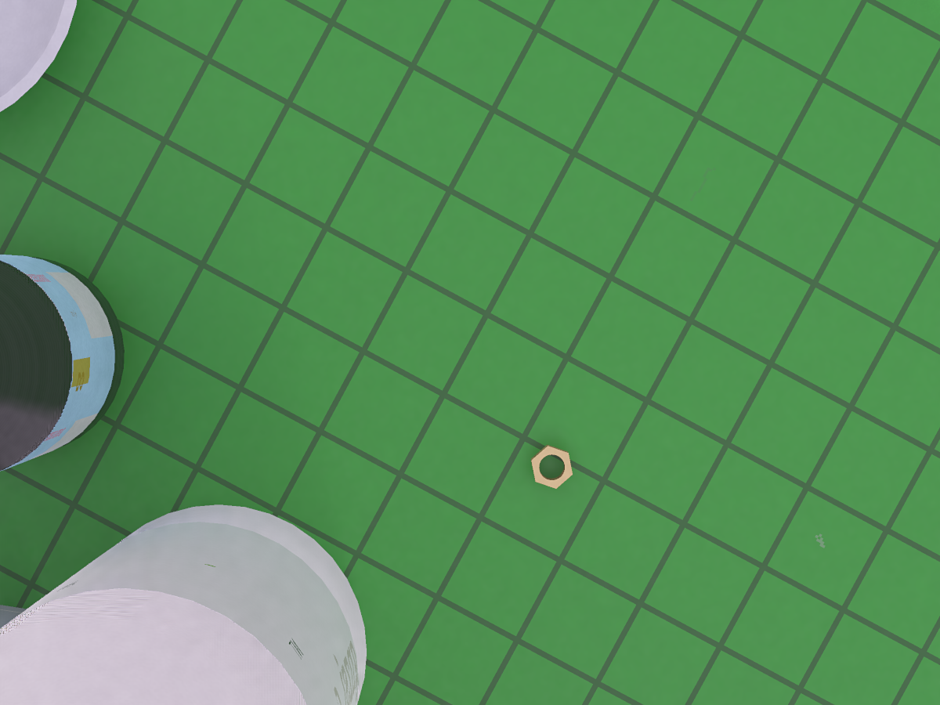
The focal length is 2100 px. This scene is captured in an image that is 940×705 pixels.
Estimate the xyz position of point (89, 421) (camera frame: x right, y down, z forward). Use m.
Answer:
(-0.094, 0.017, 0.521)

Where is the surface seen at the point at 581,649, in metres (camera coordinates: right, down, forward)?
(0.029, 0.076, 0.542)

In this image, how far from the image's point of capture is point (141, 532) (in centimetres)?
50.4

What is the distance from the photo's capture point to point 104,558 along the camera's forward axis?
0.455 m

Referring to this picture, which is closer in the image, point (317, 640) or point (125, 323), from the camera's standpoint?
point (317, 640)

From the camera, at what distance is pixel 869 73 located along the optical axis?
53.7 cm

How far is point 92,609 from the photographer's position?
36.7cm

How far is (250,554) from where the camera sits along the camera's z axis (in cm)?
46.7

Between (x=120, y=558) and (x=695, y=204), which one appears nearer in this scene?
(x=120, y=558)

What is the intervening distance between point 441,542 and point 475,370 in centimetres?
4.5

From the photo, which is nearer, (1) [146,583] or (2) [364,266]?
(1) [146,583]

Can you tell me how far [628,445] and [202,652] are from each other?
0.676ft

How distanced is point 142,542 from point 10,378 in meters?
0.051

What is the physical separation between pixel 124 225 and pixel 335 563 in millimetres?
102

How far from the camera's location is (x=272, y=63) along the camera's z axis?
21.14 inches

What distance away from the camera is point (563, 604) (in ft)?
1.776

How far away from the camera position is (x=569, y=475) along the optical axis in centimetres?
53.5
